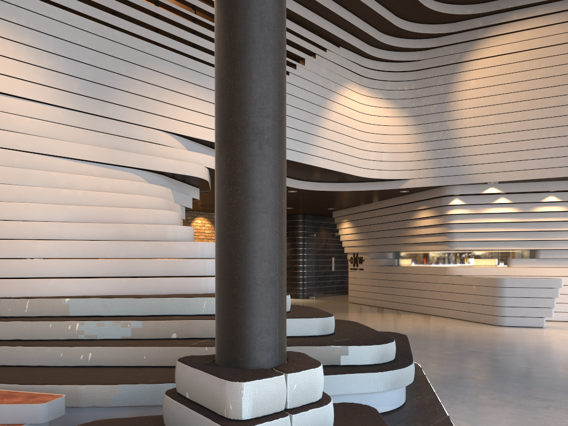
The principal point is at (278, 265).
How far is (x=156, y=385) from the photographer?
3.49 m

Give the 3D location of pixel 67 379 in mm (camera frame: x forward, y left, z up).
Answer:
(3592, 1545, -832)

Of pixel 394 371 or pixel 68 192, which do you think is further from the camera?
pixel 68 192

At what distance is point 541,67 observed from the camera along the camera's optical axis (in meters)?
8.78

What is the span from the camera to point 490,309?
933 cm

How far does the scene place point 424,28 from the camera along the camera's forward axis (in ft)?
30.7

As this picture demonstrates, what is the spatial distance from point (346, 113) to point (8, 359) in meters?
7.29

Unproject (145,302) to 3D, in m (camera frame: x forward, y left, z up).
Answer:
(4.42, 1.20, -0.33)

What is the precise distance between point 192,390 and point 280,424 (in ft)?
1.62

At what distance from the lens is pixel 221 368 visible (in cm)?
242

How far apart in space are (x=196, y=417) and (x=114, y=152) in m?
4.16

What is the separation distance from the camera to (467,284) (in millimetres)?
9912

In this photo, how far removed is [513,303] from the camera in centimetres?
906

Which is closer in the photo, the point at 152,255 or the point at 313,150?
the point at 152,255

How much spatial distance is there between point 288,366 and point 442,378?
10.6 ft

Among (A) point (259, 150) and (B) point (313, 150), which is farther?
(B) point (313, 150)

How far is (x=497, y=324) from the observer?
30.1 ft

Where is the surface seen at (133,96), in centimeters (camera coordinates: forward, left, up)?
(586, 173, 203)

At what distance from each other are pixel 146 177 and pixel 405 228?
733 cm

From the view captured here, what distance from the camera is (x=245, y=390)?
215 centimetres

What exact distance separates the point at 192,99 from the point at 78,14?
163cm

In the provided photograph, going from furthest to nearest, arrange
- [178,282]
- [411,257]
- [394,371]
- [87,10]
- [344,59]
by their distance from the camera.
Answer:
[411,257] > [344,59] > [87,10] > [178,282] > [394,371]

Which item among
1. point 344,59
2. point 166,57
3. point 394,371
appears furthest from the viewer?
point 344,59
